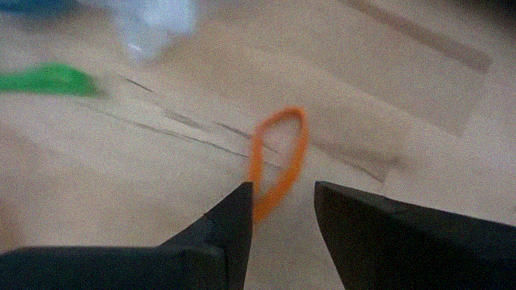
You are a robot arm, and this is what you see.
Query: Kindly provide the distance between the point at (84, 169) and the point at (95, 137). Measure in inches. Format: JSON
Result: {"answer_in": 0.6}
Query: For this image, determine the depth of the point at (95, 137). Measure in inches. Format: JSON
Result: {"answer_in": 4.8}
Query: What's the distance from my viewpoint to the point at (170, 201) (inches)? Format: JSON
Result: {"answer_in": 4.6}
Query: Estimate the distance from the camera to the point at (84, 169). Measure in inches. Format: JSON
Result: {"answer_in": 4.7}
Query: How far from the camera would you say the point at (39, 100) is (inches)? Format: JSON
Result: {"answer_in": 4.8}
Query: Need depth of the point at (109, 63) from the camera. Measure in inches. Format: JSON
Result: {"answer_in": 5.0}
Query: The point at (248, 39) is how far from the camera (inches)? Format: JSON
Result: {"answer_in": 5.1}
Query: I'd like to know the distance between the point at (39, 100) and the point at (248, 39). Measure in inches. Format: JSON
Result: {"answer_in": 4.1}
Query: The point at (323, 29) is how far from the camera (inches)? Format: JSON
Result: {"answer_in": 5.1}
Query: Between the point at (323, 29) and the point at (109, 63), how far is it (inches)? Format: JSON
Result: {"answer_in": 4.2}
